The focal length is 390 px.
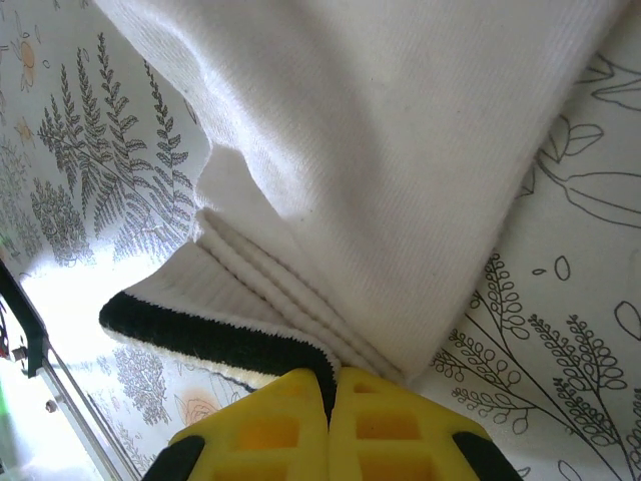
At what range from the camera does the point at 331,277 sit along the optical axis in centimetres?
8.8

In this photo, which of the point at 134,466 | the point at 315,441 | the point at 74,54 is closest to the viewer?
the point at 315,441

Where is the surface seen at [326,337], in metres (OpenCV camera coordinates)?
(0.001, 0.022, 0.091)

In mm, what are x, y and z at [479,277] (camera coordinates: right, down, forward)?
(32, 7, 79)

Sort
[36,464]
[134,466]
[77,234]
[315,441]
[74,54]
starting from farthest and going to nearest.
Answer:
[36,464]
[134,466]
[77,234]
[74,54]
[315,441]

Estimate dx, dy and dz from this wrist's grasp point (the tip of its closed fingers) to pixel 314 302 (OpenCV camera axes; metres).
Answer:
(-0.003, -0.021, 0.000)

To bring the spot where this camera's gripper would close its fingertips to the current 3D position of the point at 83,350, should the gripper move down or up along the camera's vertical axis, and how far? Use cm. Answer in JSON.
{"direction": "down", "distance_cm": 3.4}

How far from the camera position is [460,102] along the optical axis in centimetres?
6.9

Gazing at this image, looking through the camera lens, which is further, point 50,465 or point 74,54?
point 50,465

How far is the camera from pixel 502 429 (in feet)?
0.28

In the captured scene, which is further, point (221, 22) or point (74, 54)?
point (74, 54)

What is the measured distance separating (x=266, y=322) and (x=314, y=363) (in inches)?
0.58

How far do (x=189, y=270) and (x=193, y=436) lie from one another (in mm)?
46

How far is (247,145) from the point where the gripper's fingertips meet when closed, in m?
0.06

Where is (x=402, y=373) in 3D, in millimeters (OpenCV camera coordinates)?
(18, 31, 91)

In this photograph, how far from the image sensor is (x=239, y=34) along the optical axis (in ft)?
0.27

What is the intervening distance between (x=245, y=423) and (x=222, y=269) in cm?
4.4

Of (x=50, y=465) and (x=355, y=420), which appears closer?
(x=355, y=420)

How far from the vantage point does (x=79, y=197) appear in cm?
18.8

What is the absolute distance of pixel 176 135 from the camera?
0.13m

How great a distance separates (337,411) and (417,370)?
0.03 m

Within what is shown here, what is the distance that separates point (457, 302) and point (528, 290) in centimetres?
1.4

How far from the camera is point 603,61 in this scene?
0.06m

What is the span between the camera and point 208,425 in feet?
0.22

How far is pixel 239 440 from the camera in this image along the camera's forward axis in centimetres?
6.5

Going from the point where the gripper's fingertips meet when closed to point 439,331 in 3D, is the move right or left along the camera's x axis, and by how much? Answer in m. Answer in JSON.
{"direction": "right", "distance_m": 0.024}
